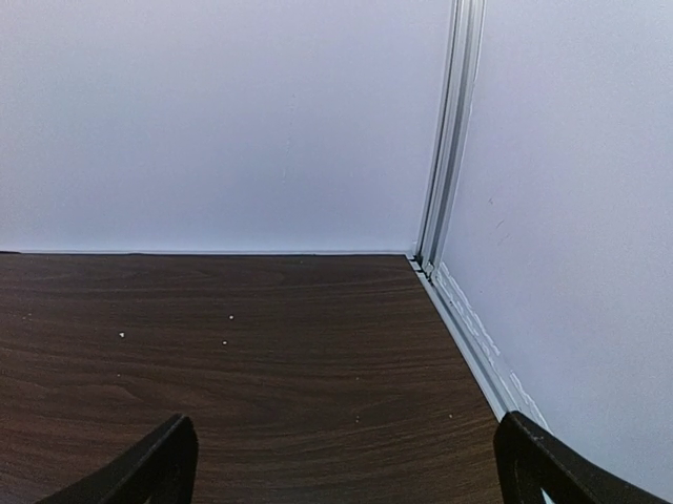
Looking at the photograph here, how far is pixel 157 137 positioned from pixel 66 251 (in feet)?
0.729

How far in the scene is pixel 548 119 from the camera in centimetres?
27.8

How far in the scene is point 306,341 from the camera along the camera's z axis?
320 millimetres

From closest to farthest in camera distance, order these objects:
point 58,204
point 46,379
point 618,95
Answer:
point 618,95 → point 46,379 → point 58,204

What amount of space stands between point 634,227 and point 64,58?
0.623m

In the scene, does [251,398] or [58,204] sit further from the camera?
[58,204]

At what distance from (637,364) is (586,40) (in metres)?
0.256

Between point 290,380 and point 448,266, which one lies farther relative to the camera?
point 448,266

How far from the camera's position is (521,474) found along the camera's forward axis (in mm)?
76

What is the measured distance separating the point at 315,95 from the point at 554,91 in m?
0.271

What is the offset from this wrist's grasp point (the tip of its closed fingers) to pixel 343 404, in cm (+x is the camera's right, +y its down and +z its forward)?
(0.0, 6.6, 16.7)

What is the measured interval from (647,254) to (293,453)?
10.90 inches

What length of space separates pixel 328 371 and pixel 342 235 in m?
0.239

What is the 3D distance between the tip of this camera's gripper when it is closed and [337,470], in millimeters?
148

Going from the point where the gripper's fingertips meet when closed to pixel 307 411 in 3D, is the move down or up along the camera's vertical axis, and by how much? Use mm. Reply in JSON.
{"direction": "down", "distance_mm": 67}

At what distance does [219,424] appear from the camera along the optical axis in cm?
22.9

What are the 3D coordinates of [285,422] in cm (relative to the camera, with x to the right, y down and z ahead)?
(-4.1, 12.7, 23.9)

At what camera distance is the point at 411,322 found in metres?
0.356

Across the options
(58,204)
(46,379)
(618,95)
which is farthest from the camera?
(58,204)

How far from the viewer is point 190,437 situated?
8.9cm

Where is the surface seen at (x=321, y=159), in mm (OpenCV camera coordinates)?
(-26, -115, 443)

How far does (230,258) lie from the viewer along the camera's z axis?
43.9cm

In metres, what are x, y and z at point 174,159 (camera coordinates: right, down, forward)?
(-0.213, -0.115, 0.410)

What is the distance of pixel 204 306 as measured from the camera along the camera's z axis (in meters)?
0.350

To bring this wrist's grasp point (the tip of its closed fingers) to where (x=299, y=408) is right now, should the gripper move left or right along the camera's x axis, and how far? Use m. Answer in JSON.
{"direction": "left", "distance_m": 0.034}

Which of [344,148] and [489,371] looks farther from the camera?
[344,148]

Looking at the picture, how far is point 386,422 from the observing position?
245mm
